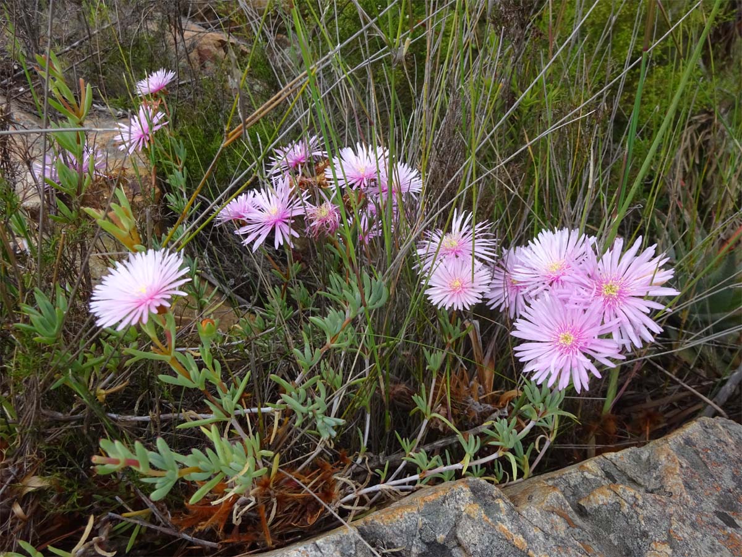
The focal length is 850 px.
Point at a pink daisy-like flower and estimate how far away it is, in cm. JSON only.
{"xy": [564, 343], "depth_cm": 39.8}
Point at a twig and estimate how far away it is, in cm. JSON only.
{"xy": [151, 418], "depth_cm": 42.2}
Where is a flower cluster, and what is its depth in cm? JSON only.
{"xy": [550, 293], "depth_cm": 40.7}
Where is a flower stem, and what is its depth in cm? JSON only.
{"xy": [611, 390], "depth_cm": 48.1}
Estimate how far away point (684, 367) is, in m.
0.553
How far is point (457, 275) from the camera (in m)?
0.447
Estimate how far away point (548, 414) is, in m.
0.422
